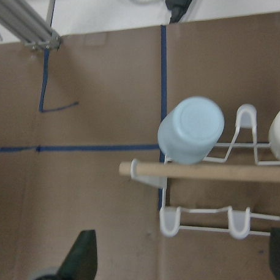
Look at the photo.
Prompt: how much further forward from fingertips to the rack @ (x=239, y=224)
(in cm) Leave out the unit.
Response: 10.1

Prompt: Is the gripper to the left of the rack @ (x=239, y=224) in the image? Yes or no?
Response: Yes

